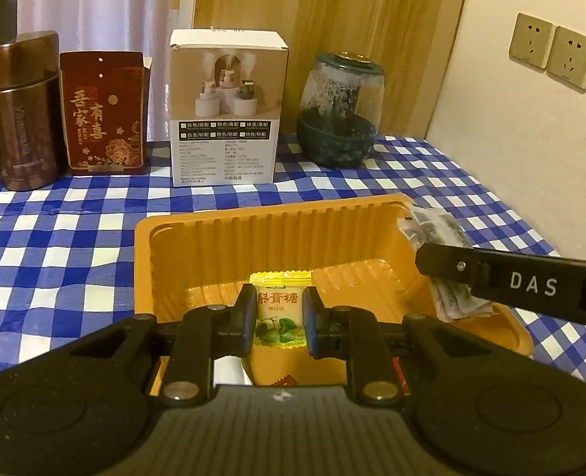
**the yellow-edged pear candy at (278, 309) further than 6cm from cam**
yes

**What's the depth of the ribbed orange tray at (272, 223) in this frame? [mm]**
305mm

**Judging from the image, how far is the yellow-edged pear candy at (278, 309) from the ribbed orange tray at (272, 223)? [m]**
0.170m

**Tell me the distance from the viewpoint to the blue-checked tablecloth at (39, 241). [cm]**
29.1cm

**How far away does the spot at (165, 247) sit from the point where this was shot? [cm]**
27.2cm

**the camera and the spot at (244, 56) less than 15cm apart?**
no

